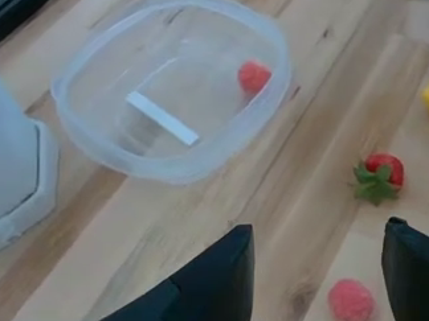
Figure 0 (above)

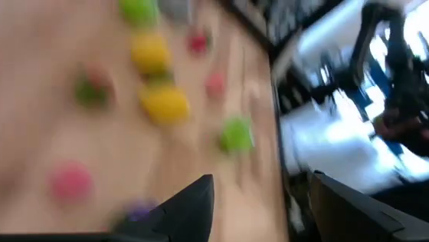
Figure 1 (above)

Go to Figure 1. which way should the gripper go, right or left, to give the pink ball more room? right
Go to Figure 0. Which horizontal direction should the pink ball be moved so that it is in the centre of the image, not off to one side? left
